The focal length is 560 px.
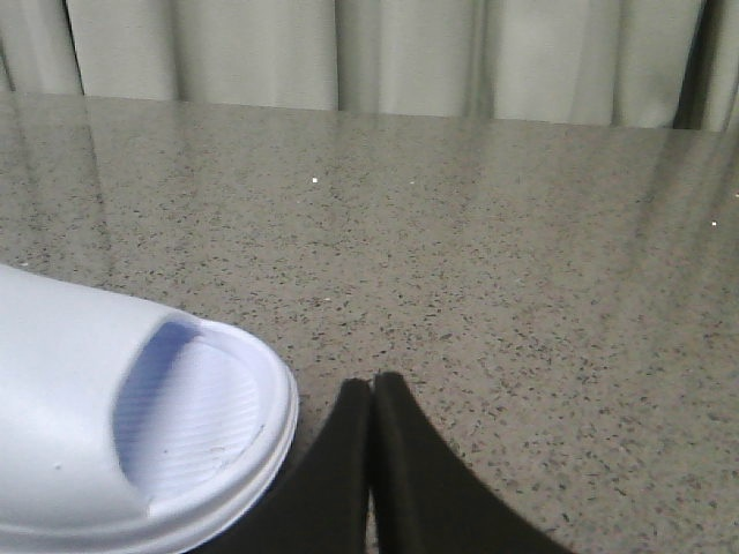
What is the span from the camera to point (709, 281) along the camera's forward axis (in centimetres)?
31.6

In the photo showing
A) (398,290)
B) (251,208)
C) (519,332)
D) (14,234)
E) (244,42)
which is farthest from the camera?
(244,42)

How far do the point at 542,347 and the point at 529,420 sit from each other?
48 mm

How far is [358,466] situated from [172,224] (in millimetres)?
294

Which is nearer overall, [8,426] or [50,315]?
[8,426]

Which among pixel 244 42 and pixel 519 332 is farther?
pixel 244 42

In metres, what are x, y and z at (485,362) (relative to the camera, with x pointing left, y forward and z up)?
(-0.048, 0.243, -0.042)

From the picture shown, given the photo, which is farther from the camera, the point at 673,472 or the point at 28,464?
the point at 673,472

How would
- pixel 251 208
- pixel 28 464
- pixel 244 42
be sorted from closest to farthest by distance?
pixel 28 464 → pixel 251 208 → pixel 244 42

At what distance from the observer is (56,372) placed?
0.159 m

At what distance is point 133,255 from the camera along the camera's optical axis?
30.8 centimetres

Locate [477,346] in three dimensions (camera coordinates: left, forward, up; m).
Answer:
(-0.046, 0.252, -0.036)

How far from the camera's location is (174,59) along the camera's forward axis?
1.913 ft

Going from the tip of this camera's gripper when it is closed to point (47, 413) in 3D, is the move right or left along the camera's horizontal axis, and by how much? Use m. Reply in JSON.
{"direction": "left", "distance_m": 0.086}

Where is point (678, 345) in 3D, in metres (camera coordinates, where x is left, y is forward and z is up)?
(-0.139, 0.260, -0.037)

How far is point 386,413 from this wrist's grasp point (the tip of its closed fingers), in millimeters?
23

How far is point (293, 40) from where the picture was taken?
571 mm

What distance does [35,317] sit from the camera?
0.175 meters

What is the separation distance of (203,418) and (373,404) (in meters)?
0.102

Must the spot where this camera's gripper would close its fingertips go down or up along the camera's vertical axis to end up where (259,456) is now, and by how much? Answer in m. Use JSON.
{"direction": "down", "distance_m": 0.023}

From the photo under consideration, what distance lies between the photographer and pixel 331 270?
30.5cm

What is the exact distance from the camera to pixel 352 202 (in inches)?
15.24

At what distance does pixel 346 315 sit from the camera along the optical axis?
0.268 metres

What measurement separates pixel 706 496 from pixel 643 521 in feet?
0.088

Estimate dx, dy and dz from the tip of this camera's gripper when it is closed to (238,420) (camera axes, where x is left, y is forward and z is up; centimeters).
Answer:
(4.3, 6.2, -1.7)

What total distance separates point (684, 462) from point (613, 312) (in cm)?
9.5

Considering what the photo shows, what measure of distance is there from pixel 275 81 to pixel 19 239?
0.341m
